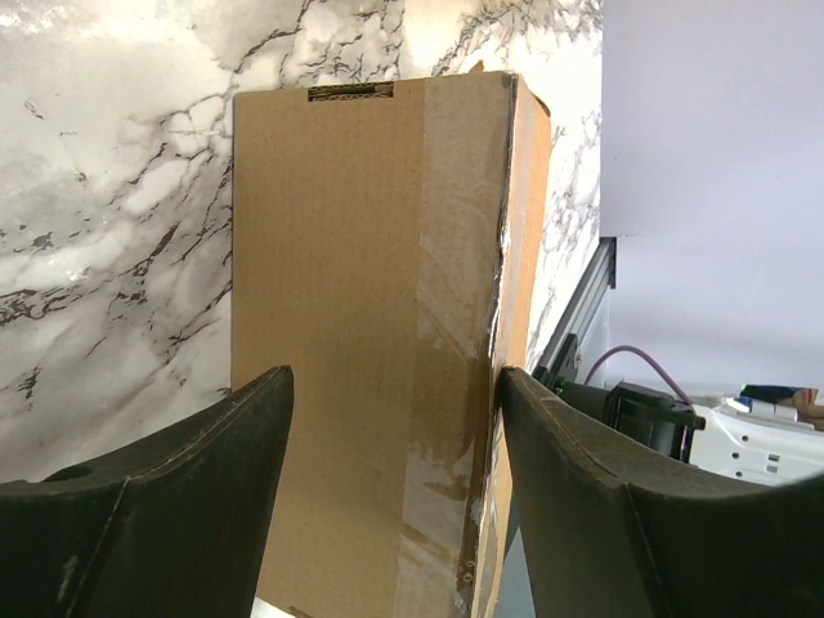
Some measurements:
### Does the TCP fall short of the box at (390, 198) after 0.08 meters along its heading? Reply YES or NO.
NO

